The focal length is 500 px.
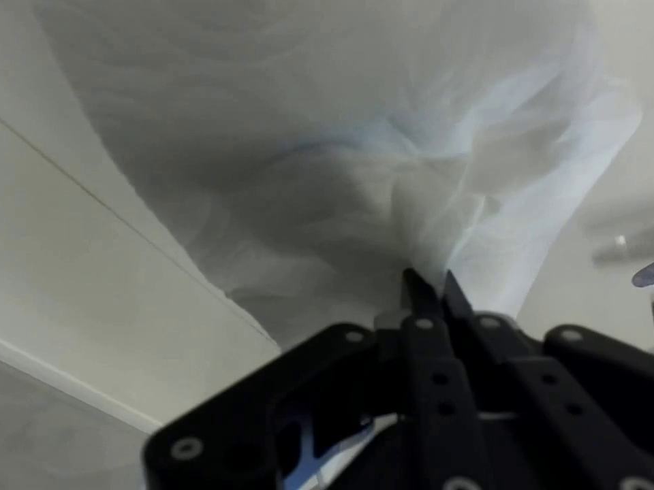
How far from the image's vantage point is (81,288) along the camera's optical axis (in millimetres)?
314

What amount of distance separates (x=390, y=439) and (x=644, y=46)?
189mm

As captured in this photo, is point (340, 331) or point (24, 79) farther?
point (24, 79)

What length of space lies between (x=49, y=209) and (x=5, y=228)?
0.024 meters

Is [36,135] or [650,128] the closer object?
[650,128]

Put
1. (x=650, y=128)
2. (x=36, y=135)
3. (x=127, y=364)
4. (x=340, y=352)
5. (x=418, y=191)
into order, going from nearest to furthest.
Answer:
(x=340, y=352) → (x=418, y=191) → (x=650, y=128) → (x=36, y=135) → (x=127, y=364)

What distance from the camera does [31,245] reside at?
0.290m

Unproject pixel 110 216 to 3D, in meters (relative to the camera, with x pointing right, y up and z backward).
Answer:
(-0.138, 0.019, -0.322)

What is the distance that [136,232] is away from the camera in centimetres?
33.7

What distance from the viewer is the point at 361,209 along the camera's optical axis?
16.0 cm

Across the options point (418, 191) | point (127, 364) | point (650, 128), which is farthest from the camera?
point (127, 364)

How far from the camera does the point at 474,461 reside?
7.3 cm

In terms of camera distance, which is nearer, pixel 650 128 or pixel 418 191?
pixel 418 191

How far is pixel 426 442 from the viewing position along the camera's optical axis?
0.078 m

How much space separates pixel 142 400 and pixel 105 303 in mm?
79

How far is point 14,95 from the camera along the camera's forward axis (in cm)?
25.4

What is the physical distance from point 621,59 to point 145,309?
314 mm

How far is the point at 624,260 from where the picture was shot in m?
0.288

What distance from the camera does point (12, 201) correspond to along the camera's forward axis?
27.9 centimetres

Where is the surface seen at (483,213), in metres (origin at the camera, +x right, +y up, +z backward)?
(0.049, 0.010, -0.156)

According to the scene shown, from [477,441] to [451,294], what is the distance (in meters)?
0.072

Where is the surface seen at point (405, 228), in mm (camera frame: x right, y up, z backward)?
(25, 5, -156)

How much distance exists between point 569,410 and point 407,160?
9.4 cm
